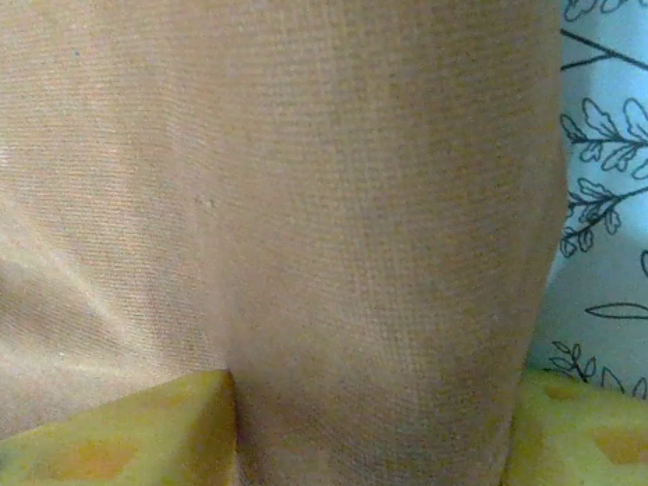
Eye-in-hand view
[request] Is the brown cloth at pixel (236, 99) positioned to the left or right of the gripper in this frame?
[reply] left
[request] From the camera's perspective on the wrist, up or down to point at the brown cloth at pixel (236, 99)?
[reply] up
